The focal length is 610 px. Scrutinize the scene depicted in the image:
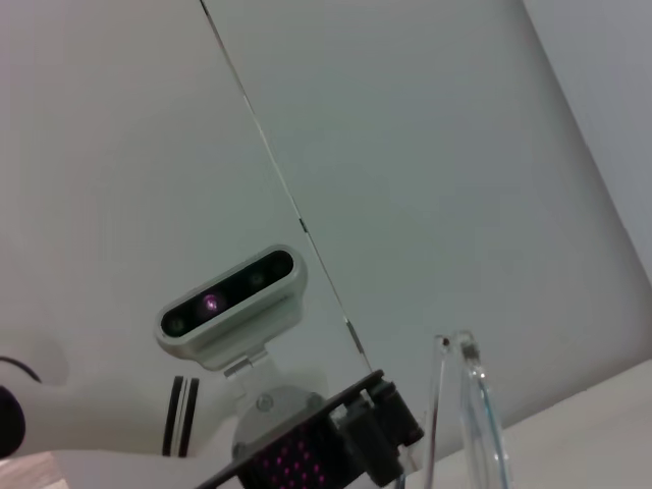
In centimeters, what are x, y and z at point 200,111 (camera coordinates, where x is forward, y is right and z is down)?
(70.7, -15.2, -15.4)

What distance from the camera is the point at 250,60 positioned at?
709 millimetres

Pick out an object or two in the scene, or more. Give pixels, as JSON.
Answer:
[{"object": "clear glasses", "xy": [465, 408]}]

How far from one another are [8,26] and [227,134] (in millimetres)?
254

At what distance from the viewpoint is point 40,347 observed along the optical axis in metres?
0.708

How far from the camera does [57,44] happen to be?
2.211 feet

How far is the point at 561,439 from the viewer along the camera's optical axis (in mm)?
730

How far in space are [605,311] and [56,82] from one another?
729 millimetres

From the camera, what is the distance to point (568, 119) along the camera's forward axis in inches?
30.97

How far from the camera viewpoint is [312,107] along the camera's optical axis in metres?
0.728

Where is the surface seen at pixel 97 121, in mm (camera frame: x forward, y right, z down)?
(692, -262, -138)

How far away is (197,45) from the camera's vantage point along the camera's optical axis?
2.287 ft

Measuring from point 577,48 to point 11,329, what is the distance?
724 mm

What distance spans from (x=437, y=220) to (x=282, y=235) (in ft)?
0.641

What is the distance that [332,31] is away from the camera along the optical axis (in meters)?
0.720
